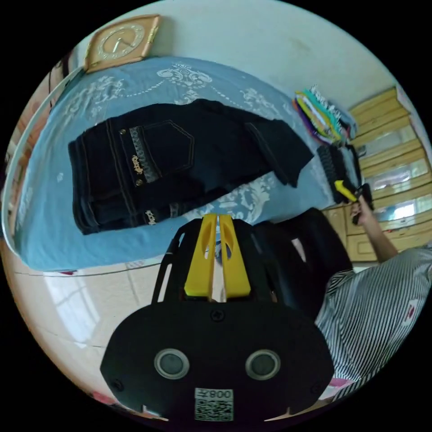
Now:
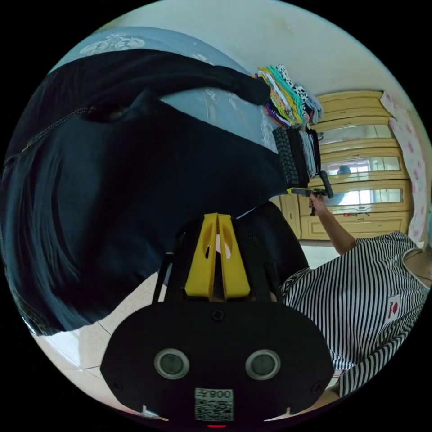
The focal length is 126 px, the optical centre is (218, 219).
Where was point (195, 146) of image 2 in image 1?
[264, 155]
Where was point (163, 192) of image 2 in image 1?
[250, 173]
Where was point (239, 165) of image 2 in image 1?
[289, 170]
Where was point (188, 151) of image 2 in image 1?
[260, 157]
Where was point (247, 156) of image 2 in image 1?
[294, 165]
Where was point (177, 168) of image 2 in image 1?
[255, 164]
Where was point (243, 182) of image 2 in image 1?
[292, 180]
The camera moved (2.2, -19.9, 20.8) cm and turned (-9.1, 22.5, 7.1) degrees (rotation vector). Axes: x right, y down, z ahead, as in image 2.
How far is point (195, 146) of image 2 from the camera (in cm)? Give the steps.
Same point in image 1: (264, 155)
Lens distortion: too large to triangulate
Estimated depth: about 28.4 cm
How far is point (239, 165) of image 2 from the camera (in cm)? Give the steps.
Same point in image 1: (289, 170)
Lens distortion: too large to triangulate
Estimated depth: about 39.6 cm
